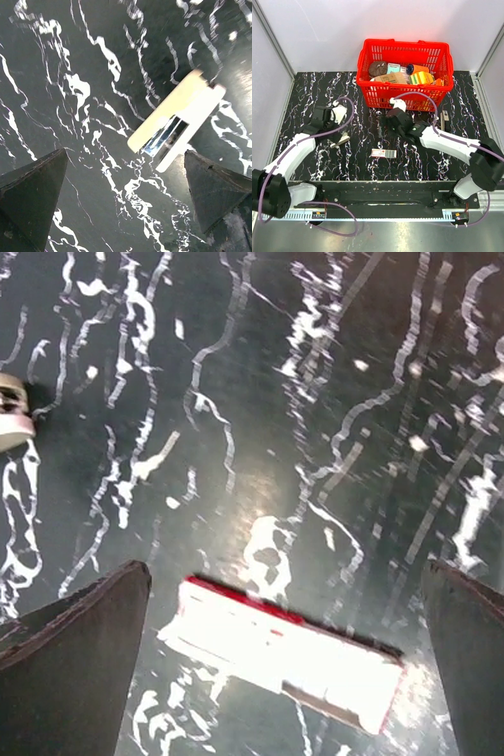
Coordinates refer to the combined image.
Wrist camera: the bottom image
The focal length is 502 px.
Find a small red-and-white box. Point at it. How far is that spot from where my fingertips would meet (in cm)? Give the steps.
Where the fingertips would meet: pixel (286, 577), depth ~ 14.9 cm
Small red-and-white box: pixel (281, 651), depth ~ 25.8 cm
Forward = object depth - fingertip depth = 25.8 - 14.9 = 10.9 cm
Right of the fingertips ~ -0.4 cm
Down from the fingertips ~ 5.3 cm
Straight-line distance = sqrt(forward**2 + right**2 + down**2) = sqrt(10.9**2 + (-0.4)**2 + 5.3**2) = 12.1 cm
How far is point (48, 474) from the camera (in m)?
0.301
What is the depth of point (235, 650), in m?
0.264
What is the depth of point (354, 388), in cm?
25.2
